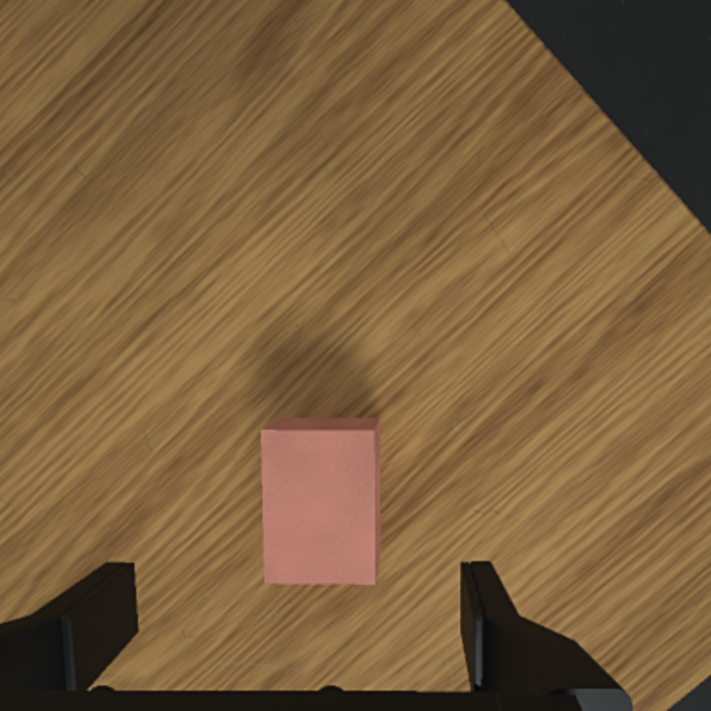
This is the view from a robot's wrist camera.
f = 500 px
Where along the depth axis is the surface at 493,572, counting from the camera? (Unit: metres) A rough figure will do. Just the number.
0.12
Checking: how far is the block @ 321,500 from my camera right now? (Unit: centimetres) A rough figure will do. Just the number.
17
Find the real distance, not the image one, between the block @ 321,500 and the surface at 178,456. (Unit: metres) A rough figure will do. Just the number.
0.07
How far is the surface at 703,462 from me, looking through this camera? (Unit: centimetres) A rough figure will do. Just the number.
18
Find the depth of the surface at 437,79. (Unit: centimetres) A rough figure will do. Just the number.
19
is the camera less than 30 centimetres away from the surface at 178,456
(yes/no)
yes
